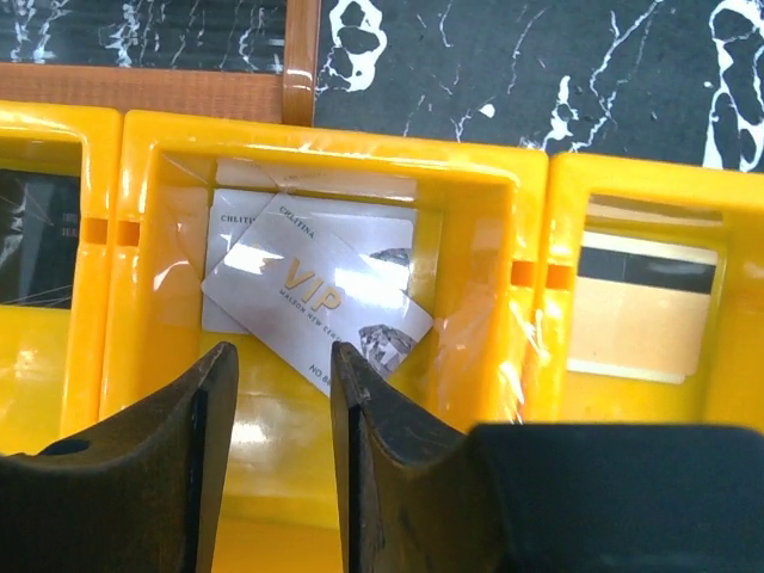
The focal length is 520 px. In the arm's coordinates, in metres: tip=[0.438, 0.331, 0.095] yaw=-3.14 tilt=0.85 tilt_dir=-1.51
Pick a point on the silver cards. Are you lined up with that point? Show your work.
Silver cards: at (314, 300)
Where the gripper would land if it went straight down: (297, 328)
Offset right in the picture ≈ 0.007 m
Offset up in the picture ≈ 0.012 m
Picture right, in the arm's axes = (cos(yaw), sin(yaw)) = (cos(-3.14), sin(-3.14)) = (-1.000, -0.002)
Picture up, in the arm's axes = (-sin(yaw), cos(yaw)) = (0.002, -1.000)
Move = offset right × picture right + offset up × picture up = 0.007 × (-1.000, -0.002) + 0.012 × (0.002, -1.000) = (-0.007, -0.012) m
New position = tip + move = (0.438, 0.331) + (-0.007, -0.012) = (0.431, 0.319) m
Distance to move = √((-0.007)² + (-0.012)²) = 0.014 m
Lined up (within 0.02 m)? 0.014 < 0.02, so yes
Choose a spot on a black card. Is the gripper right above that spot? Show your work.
Black card: at (5, 253)
Where the gripper would land if it went straight down: (297, 328)
Offset right in the picture ≈ -0.125 m
Offset up in the picture ≈ 0.032 m
Picture right, in the arm's axes = (cos(yaw), sin(yaw)) = (cos(-3.14), sin(-3.14)) = (-1.000, -0.002)
Picture up, in the arm's axes = (-sin(yaw), cos(yaw)) = (0.002, -1.000)
Move = offset right × picture right + offset up × picture up = -0.125 × (-1.000, -0.002) + 0.032 × (0.002, -1.000) = (0.125, -0.032) m
New position = tip + move = (0.438, 0.331) + (0.125, -0.032) = (0.563, 0.299) m
Distance to move = √(0.125² + (-0.032)²) = 0.129 m
Lined up (within 0.02 m)? 0.129 ≥ 0.02, so no
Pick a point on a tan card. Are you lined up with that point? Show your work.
Tan card: at (636, 315)
Where the gripper would land if it went straight down: (297, 328)
Offset right in the picture ≈ 0.143 m
Offset up in the picture ≈ 0.006 m
Picture right, in the arm's axes = (cos(yaw), sin(yaw)) = (cos(-3.14), sin(-3.14)) = (-1.000, -0.002)
Picture up, in the arm's axes = (-sin(yaw), cos(yaw)) = (0.002, -1.000)
Move = offset right × picture right + offset up × picture up = 0.143 × (-1.000, -0.002) + 0.006 × (0.002, -1.000) = (-0.143, -0.006) m
New position = tip + move = (0.438, 0.331) + (-0.143, -0.006) = (0.295, 0.325) m
Distance to move = √((-0.143)² + (-0.006)²) = 0.143 m
Lined up (within 0.02 m)? 0.143 ≥ 0.02, so no
